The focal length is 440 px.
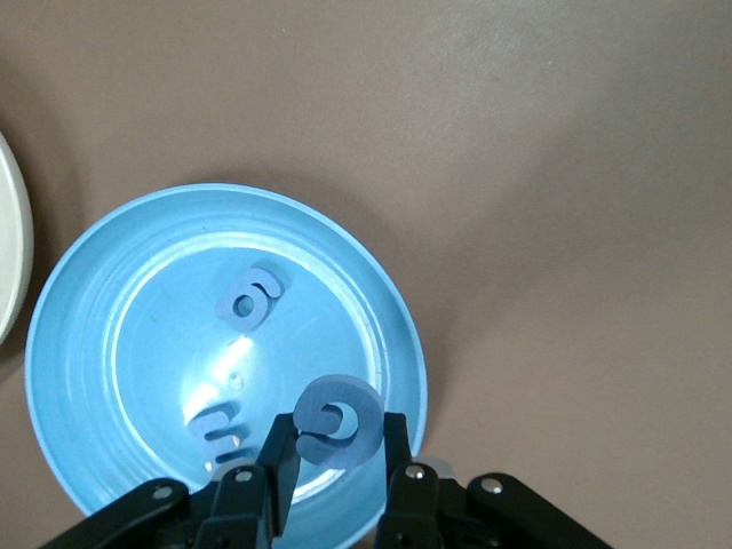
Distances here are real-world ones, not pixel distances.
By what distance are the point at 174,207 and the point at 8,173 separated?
0.08m

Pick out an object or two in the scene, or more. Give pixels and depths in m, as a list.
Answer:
- blue letter (337,422): 0.151 m

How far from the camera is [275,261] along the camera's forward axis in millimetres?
225

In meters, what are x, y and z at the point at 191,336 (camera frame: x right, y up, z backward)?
(-0.094, -0.032, -0.234)

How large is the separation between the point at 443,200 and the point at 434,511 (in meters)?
0.15

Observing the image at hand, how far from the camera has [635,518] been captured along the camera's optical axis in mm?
234

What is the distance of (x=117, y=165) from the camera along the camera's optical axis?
230mm

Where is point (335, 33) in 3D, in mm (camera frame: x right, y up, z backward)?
(-16, 119, -215)

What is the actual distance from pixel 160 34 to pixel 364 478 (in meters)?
0.25

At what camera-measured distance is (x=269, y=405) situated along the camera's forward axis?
0.23 metres

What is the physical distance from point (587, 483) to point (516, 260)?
0.13 meters

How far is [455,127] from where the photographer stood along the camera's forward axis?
21.6 cm

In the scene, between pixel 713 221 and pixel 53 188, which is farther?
pixel 53 188

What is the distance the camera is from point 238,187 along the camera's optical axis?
19.9cm

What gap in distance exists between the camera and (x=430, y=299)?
22.7cm

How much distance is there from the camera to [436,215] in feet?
0.73
